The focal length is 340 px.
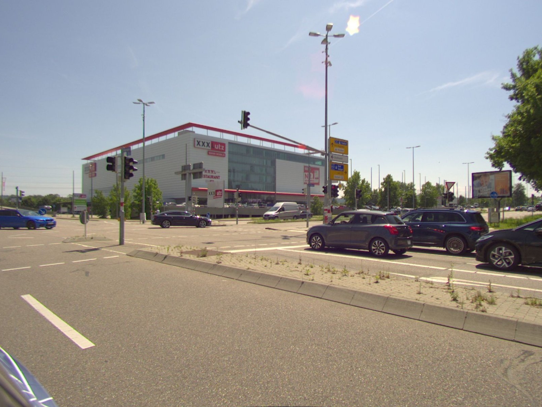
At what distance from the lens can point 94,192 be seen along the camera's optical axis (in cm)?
8041

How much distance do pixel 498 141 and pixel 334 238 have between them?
2115cm

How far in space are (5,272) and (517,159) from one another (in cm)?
2824

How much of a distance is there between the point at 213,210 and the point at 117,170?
5087 centimetres

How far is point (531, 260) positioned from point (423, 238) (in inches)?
185

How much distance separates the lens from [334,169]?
74.1ft

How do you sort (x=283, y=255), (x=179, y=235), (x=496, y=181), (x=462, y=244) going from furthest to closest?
(x=496, y=181) → (x=179, y=235) → (x=462, y=244) → (x=283, y=255)

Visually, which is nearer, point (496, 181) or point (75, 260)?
point (75, 260)

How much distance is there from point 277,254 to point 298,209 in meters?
32.3

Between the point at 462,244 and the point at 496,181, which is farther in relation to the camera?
the point at 496,181

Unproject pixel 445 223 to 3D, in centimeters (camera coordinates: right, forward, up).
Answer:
(644, 1214, -69)

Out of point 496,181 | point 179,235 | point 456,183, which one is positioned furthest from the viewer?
point 496,181

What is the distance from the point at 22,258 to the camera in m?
9.85

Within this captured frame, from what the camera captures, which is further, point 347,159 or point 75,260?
point 347,159

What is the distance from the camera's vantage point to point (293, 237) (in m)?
19.2

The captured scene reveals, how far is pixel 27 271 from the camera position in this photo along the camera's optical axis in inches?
306

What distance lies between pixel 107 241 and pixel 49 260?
5.45m

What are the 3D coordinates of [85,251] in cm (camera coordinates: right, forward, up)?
(-594, 1114, -149)

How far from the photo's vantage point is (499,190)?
34589mm

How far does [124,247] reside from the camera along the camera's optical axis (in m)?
12.0

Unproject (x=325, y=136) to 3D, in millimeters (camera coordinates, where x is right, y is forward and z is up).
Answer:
(3960, 24397, 4698)

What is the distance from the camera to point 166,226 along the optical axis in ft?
88.2

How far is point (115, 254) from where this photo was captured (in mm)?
10342
